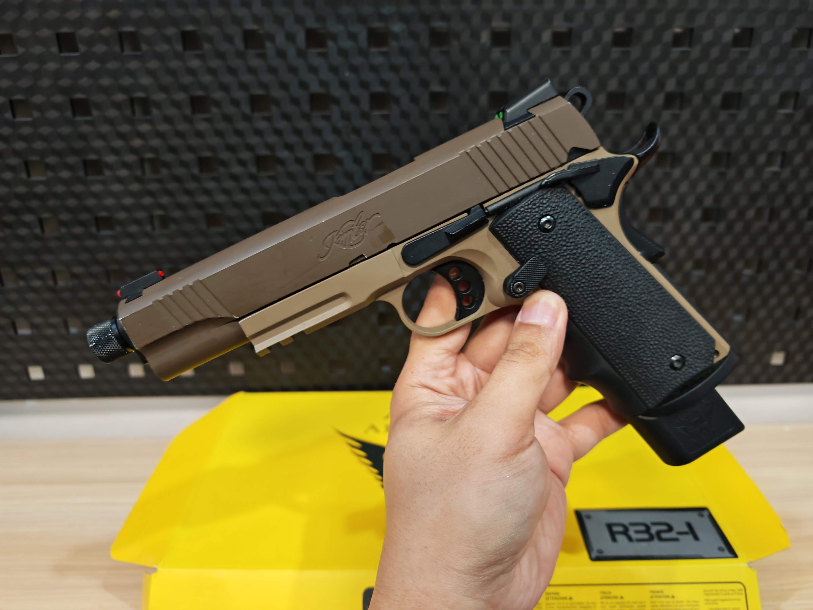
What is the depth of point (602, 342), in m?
0.222
